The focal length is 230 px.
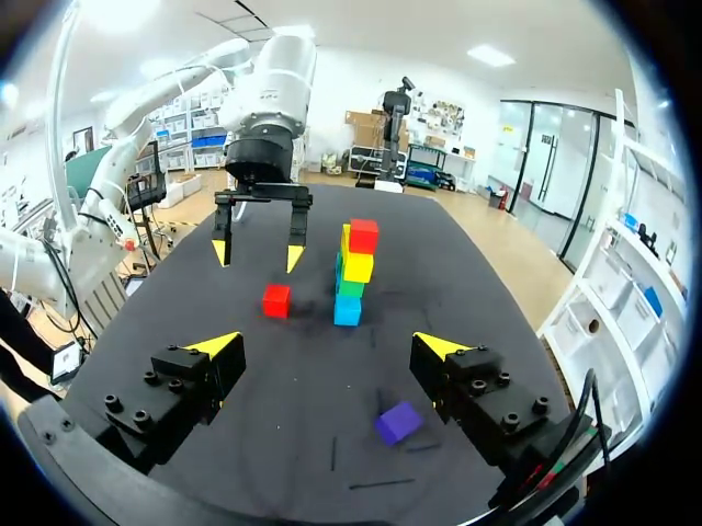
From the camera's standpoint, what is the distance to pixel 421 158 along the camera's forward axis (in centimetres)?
404.3

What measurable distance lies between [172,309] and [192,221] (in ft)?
7.520

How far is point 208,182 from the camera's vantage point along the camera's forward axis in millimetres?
3311

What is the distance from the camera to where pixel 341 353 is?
0.825 ft

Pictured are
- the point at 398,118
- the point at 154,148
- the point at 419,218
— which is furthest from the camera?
the point at 398,118

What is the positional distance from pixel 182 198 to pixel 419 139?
4311mm

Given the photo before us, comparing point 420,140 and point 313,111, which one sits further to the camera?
point 420,140

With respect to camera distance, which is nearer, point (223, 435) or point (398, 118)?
point (223, 435)

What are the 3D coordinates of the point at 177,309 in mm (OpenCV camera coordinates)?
(-226, 79, 270)

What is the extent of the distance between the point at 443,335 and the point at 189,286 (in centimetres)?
38.5

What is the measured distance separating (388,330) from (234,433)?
0.729 feet

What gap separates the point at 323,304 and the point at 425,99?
487.0cm

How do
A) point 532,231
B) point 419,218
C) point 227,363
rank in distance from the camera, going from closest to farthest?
point 227,363
point 419,218
point 532,231

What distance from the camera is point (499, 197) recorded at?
144.06 inches

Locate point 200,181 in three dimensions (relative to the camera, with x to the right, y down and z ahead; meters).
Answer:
(-2.053, -1.115, 2.971)

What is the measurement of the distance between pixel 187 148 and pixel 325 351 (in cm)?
473.7

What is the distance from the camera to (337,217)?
1.844ft

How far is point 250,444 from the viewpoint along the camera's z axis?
0.147m

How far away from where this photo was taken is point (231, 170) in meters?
0.233

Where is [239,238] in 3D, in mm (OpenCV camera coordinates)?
(-195, -33, 445)

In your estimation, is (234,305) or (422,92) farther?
(422,92)

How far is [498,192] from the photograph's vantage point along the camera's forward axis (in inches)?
145.24

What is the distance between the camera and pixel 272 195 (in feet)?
0.920
